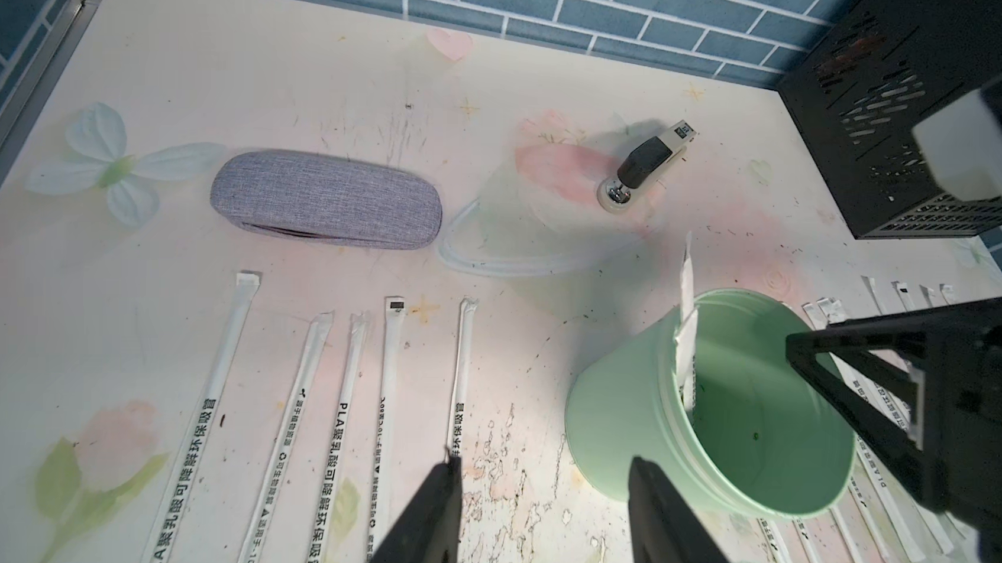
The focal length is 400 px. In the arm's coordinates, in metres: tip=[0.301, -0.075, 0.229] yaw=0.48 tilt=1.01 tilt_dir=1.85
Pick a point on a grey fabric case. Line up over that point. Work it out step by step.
Grey fabric case: pixel (282, 193)
Going straight down, the gripper lands at: (451, 478)
Gap right in the image ≈ -0.144 m
Gap up in the image ≈ 0.171 m
Image right, in the arm's axes = (cos(yaw), sin(yaw)) = (cos(0.48), sin(0.48)) = (0.887, 0.462)
Image up, in the arm's axes = (-sin(yaw), cos(yaw)) = (-0.462, 0.887)
Move = gap right × image right + gap up × image up = -0.144 × (0.887, 0.462) + 0.171 × (-0.462, 0.887) = (-0.207, 0.085) m
Goal = tip + move = (0.301, -0.075) + (-0.207, 0.085) = (0.094, 0.010) m
Length of the move = √((-0.207)² + 0.085²) = 0.224 m
Lined up already (within 0.02 m)? 0.224 ≥ 0.02, so no
